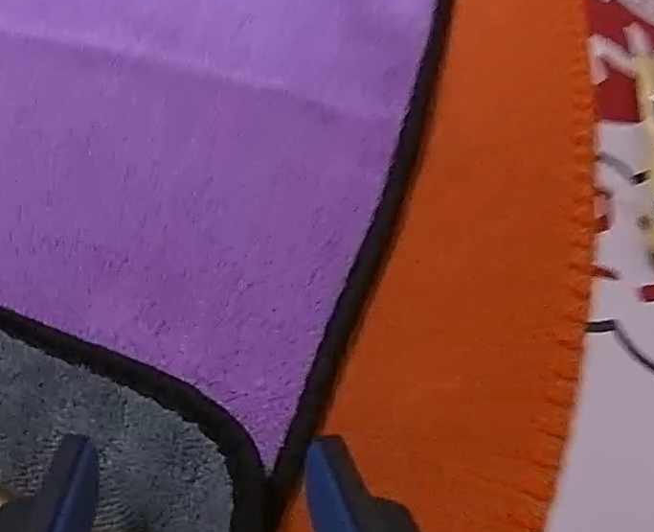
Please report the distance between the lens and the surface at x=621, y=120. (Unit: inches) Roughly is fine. Roughly 9 inches.
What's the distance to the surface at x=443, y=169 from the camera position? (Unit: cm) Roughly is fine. That's 20 centimetres.
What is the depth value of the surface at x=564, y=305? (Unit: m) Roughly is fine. Depth: 0.19 metres.
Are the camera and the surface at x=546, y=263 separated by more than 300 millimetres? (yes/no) No
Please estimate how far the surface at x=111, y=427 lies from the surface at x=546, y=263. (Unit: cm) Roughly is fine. About 15 centimetres apart.
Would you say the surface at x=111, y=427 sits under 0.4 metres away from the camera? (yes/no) Yes
